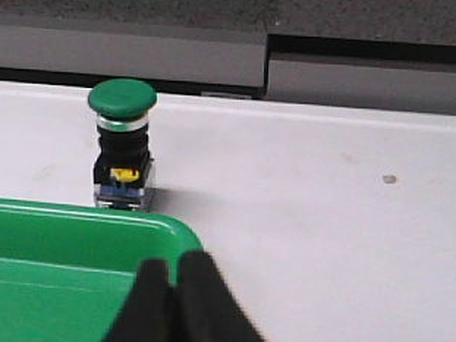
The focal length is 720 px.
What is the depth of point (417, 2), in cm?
48.6
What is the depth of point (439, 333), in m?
0.346
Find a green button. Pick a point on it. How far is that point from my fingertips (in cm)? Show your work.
Where the fingertips would meet: at (186, 312), depth: about 11.7 cm
Green button: at (122, 100), depth: about 39.1 cm
Ahead = object depth - fingertip depth = 39.1 - 11.7 = 27.4 cm
Right of the fingertips: about -2.8 cm
Down from the fingertips: about -3.9 cm
Total distance = sqrt(ahead^2 + right^2 + down^2) = sqrt(27.4^2 + (-2.8)^2 + (-3.9)^2) = 27.8 cm
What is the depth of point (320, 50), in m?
0.539
